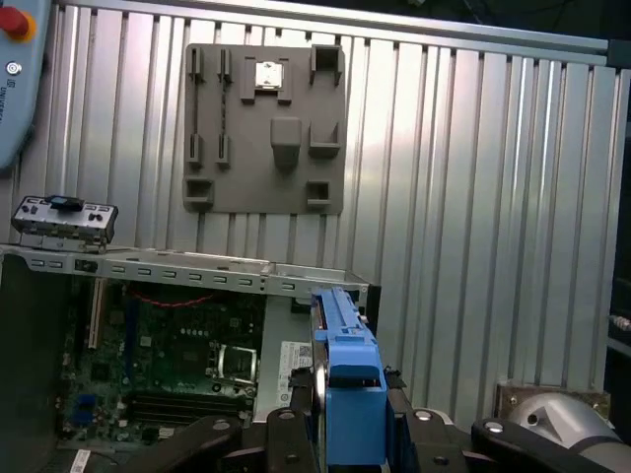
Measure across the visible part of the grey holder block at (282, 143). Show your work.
Physical span ~ 2.7 cm
Edges: (271, 143), (300, 143)
Apparent span = 300 - 271 = 29 px
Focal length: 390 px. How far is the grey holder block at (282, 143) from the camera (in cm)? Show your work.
Depth = focal length * physical span / apparent span = 390 * 2.7 / 29 = 36.3 cm
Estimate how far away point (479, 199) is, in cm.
52.9
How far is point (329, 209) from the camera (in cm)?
51.1
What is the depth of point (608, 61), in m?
0.538
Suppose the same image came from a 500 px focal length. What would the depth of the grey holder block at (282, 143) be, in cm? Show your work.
Depth = focal length * physical span / apparent span = 500 * 2.7 / 29 = 46.6 cm
